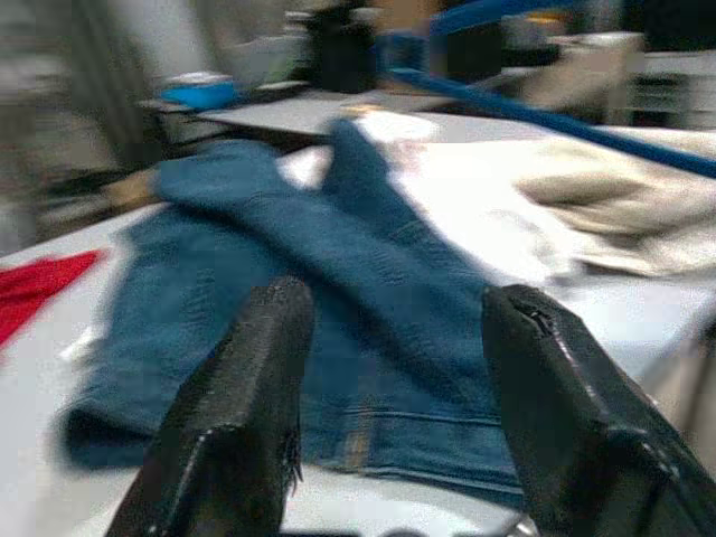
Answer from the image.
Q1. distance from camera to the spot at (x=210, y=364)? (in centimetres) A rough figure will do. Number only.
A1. 7

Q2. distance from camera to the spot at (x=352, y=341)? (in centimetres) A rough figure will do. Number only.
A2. 29

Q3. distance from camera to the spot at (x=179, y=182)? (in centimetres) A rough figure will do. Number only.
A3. 39

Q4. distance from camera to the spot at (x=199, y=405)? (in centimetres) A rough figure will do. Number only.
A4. 6

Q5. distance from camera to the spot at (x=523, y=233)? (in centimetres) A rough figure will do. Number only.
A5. 37

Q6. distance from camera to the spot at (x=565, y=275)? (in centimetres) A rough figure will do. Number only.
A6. 36

